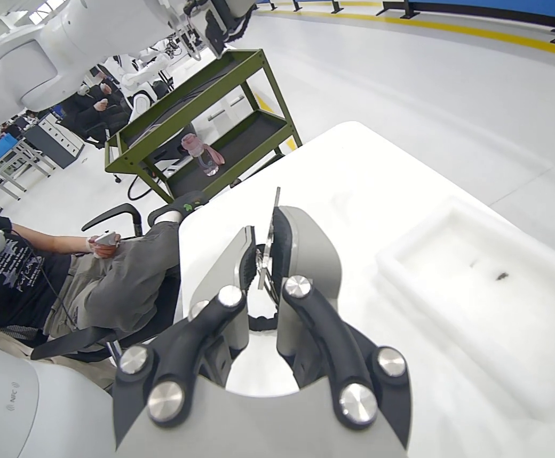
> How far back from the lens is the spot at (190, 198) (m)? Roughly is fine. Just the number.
0.97
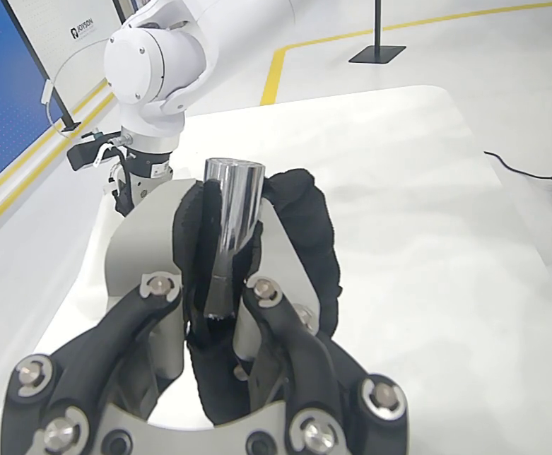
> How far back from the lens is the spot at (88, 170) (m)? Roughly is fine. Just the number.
1.99
